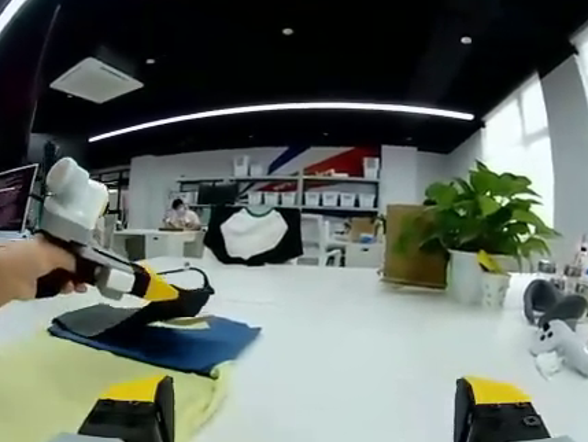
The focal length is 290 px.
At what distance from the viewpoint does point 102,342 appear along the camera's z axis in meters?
0.315

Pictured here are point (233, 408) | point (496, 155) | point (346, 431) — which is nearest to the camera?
point (346, 431)

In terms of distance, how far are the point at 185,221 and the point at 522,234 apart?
14.578 feet

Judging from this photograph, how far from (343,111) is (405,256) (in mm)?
4112

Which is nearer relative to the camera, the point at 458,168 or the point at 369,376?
the point at 369,376

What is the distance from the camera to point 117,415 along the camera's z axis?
6.6cm

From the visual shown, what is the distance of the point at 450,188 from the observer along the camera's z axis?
27.21 inches

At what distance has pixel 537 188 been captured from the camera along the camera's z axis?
2.172 meters

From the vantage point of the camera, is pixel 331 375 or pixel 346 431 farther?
pixel 331 375

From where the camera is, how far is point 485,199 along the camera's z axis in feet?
1.738

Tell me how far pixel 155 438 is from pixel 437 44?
3115 millimetres

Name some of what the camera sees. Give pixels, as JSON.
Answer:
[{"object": "pale yellow sheet", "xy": [71, 396]}]

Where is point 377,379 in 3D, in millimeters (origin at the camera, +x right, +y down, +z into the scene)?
(94, 180, 284)

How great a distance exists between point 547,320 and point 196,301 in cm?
57.0

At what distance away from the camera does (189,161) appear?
560.0cm

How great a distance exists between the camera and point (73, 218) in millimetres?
215

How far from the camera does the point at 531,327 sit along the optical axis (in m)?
0.392

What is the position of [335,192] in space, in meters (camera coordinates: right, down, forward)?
(0.735, -0.513, 5.179)
